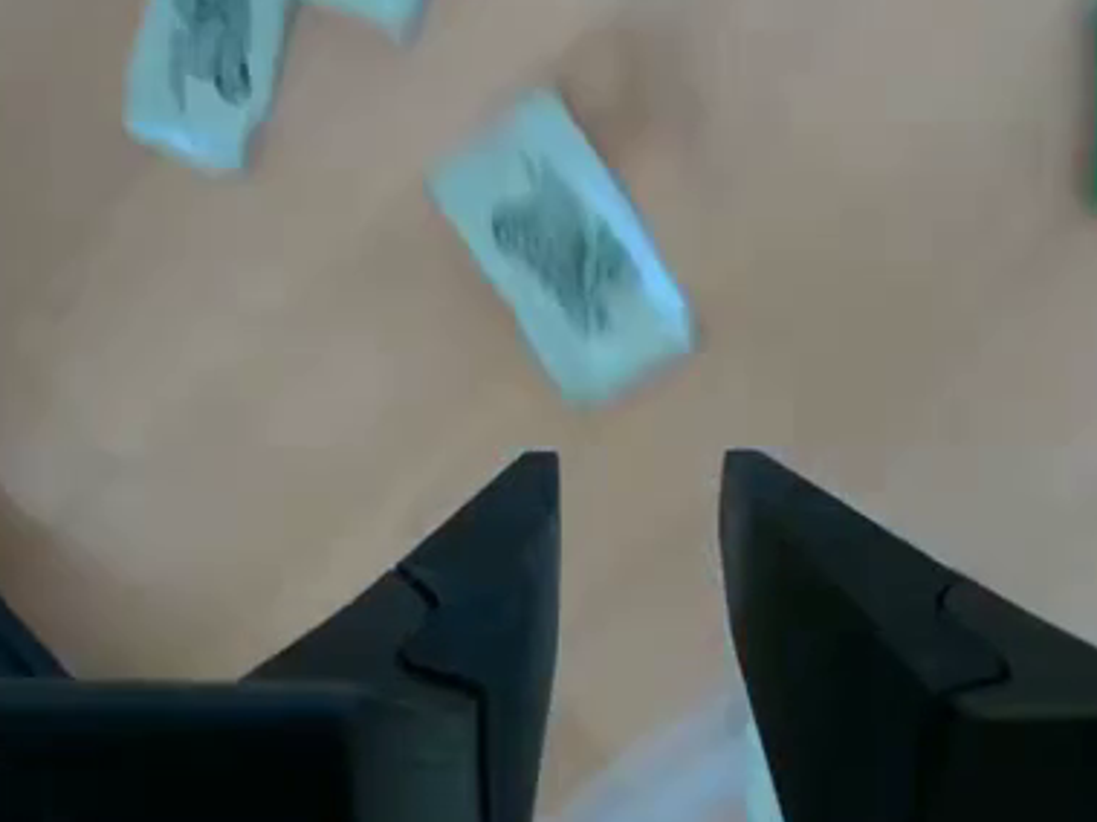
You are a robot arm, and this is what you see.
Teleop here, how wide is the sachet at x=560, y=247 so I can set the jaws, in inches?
Approximately 1.4 inches.

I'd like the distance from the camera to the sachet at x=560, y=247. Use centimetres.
Approximately 20.4 centimetres.

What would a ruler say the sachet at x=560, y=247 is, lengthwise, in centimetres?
Approximately 6.4 centimetres.

